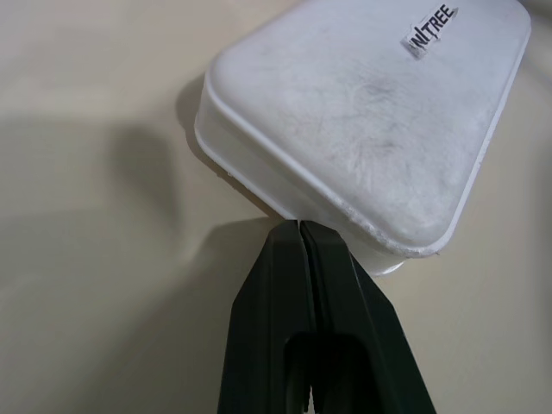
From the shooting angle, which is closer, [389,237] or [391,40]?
[389,237]

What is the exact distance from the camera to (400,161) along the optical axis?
9.3cm

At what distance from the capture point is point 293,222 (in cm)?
9.2

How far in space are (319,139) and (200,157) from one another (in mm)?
45

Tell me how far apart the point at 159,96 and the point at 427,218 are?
0.095m

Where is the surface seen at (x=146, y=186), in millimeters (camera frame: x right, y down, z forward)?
(-39, -7, 103)

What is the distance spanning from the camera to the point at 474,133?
0.109 m

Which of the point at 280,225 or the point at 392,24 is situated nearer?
the point at 280,225

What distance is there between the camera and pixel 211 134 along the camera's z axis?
3.81 inches

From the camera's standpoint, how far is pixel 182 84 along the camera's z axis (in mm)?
123

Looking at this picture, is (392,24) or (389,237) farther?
(392,24)

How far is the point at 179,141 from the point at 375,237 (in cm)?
7.0

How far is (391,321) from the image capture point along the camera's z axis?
0.204ft

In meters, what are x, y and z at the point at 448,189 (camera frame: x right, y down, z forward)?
(0.048, -0.005, 0.094)

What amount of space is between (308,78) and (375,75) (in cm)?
2.5

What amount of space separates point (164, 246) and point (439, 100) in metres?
0.099

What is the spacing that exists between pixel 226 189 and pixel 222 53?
0.041 m

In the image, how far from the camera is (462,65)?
0.413ft

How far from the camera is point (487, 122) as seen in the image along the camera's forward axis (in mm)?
114

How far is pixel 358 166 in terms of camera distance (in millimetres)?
88

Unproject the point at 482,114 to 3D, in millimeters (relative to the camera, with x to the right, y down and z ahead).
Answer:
(71, -32, 116)
